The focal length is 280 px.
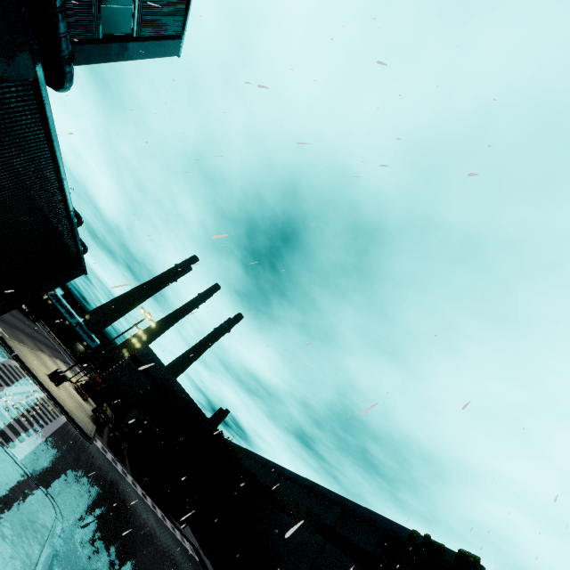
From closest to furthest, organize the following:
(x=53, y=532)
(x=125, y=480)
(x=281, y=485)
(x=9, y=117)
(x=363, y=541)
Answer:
(x=9, y=117)
(x=53, y=532)
(x=363, y=541)
(x=125, y=480)
(x=281, y=485)

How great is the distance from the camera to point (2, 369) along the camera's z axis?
55.7 ft

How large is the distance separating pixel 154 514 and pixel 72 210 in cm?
2822

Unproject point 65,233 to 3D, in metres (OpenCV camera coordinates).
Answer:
(-5.82, -1.36, 7.55)

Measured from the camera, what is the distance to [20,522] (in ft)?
24.3

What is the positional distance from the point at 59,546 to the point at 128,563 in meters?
5.51

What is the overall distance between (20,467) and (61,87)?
562 inches

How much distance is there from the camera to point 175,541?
23672mm

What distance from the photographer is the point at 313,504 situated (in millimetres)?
26797

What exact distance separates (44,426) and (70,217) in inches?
618

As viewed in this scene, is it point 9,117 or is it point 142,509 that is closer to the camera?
point 9,117

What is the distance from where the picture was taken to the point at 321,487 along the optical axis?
1085 inches

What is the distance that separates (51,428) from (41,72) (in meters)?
20.2

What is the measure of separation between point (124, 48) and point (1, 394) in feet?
56.7

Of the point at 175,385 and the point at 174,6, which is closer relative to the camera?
the point at 174,6

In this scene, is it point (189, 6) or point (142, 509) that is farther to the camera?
point (142, 509)

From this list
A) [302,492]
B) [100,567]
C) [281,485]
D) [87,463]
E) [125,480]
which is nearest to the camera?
[100,567]

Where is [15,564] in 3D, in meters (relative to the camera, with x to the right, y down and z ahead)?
(-5.85, 6.07, 6.19)

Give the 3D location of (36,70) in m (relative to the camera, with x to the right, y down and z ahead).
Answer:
(-3.05, -2.63, 3.51)

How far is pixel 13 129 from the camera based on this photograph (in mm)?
4238

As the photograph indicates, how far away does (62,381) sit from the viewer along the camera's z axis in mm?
26469

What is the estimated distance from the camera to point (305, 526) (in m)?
25.5

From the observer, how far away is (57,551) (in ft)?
27.1
